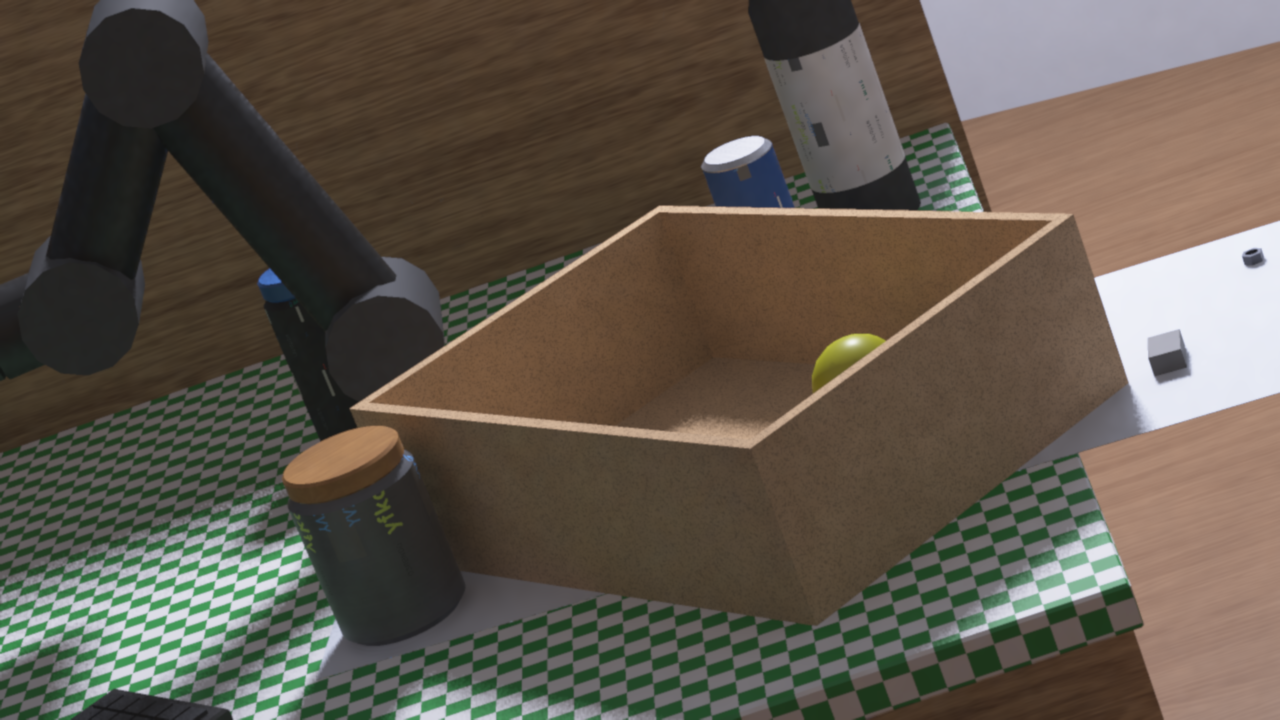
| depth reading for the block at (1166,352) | 2.19 metres. |
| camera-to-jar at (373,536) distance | 2.20 metres. |
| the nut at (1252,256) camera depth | 2.30 metres. |
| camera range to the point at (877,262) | 2.31 metres. |
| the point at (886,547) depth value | 2.07 metres. |
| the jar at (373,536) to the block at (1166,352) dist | 0.52 metres. |
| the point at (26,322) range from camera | 2.43 metres. |
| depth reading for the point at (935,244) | 2.25 metres. |
